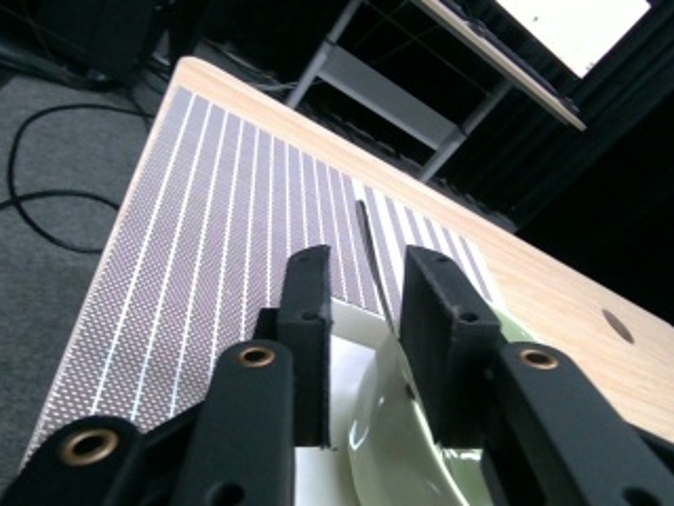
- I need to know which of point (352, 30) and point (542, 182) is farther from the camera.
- point (542, 182)
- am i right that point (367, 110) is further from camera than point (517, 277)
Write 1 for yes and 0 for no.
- 1
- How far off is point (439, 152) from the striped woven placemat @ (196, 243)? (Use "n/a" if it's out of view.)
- 2.10 meters
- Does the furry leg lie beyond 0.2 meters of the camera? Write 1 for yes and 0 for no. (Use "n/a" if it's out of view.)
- n/a
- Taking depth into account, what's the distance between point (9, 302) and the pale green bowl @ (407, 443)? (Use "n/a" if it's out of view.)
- 0.93 meters
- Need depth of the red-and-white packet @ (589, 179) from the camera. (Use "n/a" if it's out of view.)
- n/a
